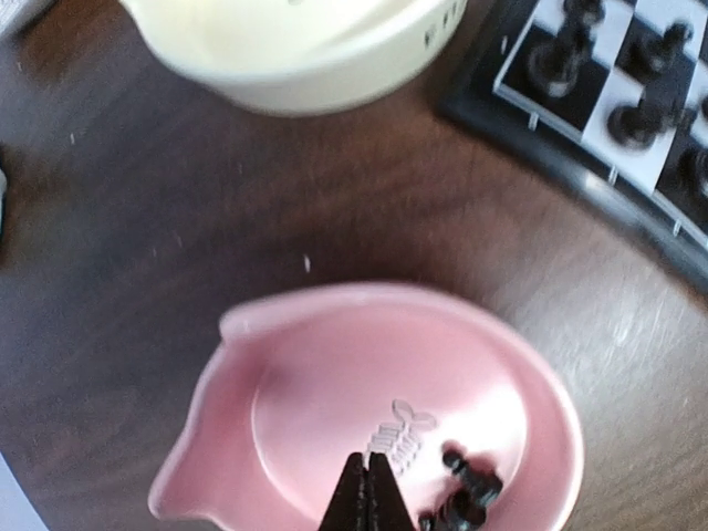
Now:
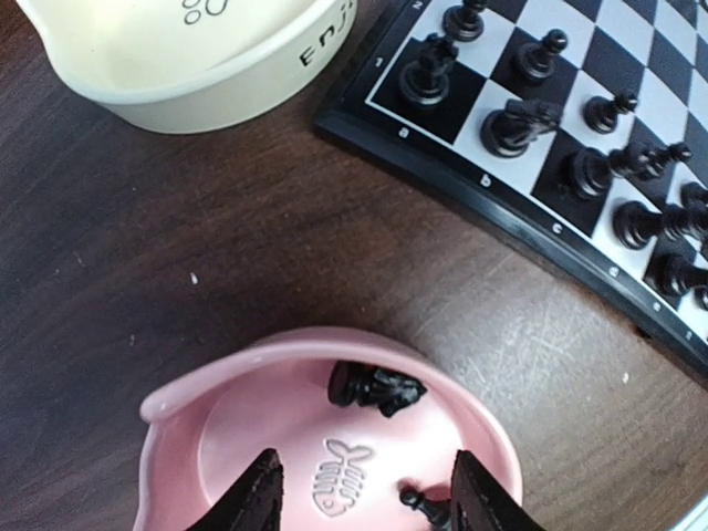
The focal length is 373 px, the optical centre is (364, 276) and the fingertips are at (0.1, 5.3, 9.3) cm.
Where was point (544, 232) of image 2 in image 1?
[664, 232]
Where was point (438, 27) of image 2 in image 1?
[559, 7]
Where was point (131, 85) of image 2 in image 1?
[233, 63]
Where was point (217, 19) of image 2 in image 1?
[322, 1]
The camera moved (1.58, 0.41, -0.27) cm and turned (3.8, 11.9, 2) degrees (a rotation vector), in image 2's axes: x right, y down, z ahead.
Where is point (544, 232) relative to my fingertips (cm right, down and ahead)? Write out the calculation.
Match in image 1: (664, 232)
Lens distortion: too large to triangulate
Depth by eye: about 12.0 cm
Right of the camera: about 6.3 cm
Down from the camera: about -1.5 cm
Offset = (right, down, depth) - fingertips = (6.3, -1.5, 12.0) - (0.1, 5.3, 9.3) = (6.2, -6.8, 2.7) cm
Is that point where the fingertips would close? no
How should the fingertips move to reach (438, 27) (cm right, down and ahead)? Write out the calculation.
Match in image 1: (559, 7)
Lens distortion: too large to triangulate
Depth by eye: about 11.5 cm
Right of the camera: about 2.7 cm
Down from the camera: about -9.2 cm
Offset = (right, down, depth) - fingertips = (2.7, -9.2, 11.5) - (0.1, 5.3, 9.3) = (2.6, -14.5, 2.2) cm
Is that point where the fingertips would close? no
